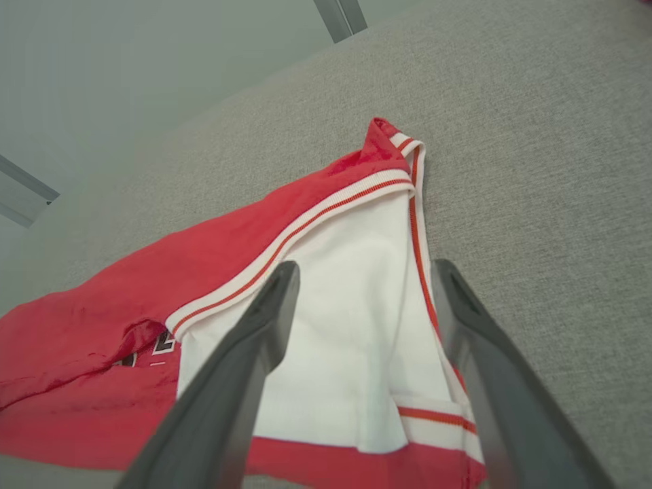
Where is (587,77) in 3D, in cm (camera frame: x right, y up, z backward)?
(15.1, 9.7, -17.8)

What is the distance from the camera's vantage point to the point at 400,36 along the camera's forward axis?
0.299m

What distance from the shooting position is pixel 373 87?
0.875 ft

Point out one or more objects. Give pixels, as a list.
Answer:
- red band [87,319]

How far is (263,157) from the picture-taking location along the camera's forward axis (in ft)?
0.952

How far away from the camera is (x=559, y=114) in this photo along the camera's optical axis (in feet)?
0.570

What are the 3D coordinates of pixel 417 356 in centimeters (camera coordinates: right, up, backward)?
(4.0, -4.9, -14.5)

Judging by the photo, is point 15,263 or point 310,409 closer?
point 310,409

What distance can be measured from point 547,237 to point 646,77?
0.367 ft

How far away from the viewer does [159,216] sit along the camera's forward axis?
1.061 feet

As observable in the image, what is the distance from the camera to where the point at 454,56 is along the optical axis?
240mm

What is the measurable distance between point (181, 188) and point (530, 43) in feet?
1.026

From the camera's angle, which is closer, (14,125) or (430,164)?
(430,164)

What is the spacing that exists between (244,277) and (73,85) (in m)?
0.779

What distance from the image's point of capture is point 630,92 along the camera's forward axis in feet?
0.529

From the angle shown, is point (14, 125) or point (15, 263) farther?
point (14, 125)

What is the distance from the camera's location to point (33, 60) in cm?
66.7

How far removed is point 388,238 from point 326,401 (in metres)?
0.086
